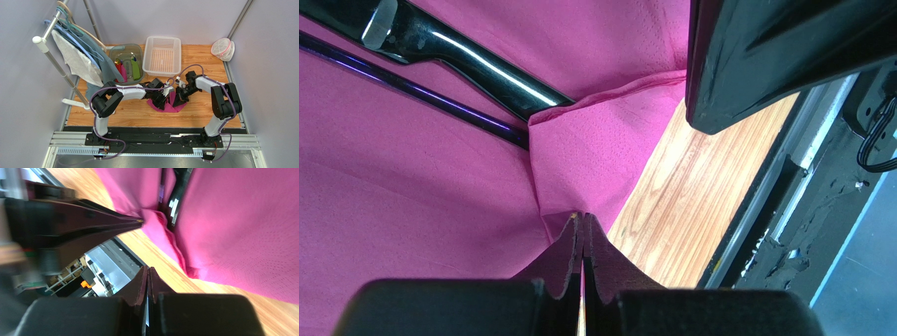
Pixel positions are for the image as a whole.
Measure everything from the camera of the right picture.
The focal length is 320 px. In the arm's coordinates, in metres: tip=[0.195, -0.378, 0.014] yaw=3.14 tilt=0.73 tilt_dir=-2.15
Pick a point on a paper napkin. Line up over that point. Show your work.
Paper napkin: at (375, 184)
Spot straight below the gripper: (578, 218)
Error right in the picture ≈ -0.079 m
Error up in the picture ≈ 0.027 m
Picture right, in the arm's axes = (cos(yaw), sin(yaw)) = (cos(3.14), sin(3.14)) = (-1.000, 0.002)
Picture up, in the arm's axes = (-sin(yaw), cos(yaw)) = (-0.002, -1.000)
Move = error right × picture right + error up × picture up = -0.079 × (-1.000, 0.002) + 0.027 × (-0.002, -1.000) = (0.079, -0.027) m
New position = tip + move = (0.195, -0.378) + (0.079, -0.027) = (0.274, -0.405) m
Distance to move = √(0.079² + (-0.027)²) = 0.083 m
Lined up to begin with (within 0.02 m)? 0.083 ≥ 0.02, so no
